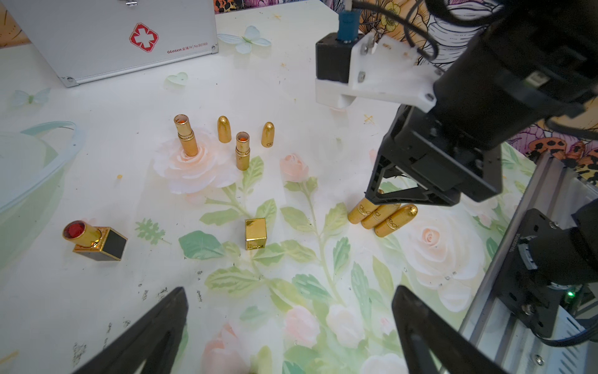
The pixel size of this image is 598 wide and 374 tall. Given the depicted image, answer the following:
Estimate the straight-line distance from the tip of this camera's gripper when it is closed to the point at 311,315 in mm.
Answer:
165

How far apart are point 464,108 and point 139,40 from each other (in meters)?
0.440

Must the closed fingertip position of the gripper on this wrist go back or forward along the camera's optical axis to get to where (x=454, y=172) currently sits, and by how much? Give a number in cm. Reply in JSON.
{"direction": "forward", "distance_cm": 3.2}

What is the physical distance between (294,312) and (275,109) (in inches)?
11.87

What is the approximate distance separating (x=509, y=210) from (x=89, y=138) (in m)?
0.672

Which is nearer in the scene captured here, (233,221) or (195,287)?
(195,287)

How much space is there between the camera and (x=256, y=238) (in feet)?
0.739

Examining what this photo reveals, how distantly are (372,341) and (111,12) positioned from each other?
1.707 feet

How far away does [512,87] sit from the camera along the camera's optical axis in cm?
10.7

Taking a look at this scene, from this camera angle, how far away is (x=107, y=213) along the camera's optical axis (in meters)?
0.246

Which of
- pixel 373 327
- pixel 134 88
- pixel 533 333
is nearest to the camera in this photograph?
pixel 373 327

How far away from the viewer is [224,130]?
0.310 meters

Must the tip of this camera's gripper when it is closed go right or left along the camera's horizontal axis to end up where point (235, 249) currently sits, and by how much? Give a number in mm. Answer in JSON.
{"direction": "left", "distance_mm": 69}

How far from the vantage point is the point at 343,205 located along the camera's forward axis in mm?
310

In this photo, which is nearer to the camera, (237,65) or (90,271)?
(90,271)

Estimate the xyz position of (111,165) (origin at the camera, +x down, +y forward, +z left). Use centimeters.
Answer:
(-1.9, 27.6, 23.8)

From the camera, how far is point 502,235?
33.8 centimetres

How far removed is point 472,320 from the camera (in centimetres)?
26.3

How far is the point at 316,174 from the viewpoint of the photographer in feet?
1.079

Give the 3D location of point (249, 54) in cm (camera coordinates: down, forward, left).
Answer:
(-25.4, 45.2, 9.2)

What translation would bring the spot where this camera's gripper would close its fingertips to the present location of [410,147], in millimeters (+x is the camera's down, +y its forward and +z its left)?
(-70, 39, -75)

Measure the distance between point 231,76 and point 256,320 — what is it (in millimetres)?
385

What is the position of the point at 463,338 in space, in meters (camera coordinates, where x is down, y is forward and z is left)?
(0.047, 0.067, -0.055)

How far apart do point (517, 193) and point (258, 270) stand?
48.9 cm

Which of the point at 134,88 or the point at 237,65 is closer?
the point at 134,88

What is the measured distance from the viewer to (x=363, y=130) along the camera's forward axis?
0.400 metres

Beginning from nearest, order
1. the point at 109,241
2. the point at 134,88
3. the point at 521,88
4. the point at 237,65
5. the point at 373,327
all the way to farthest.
1. the point at 521,88
2. the point at 109,241
3. the point at 373,327
4. the point at 134,88
5. the point at 237,65
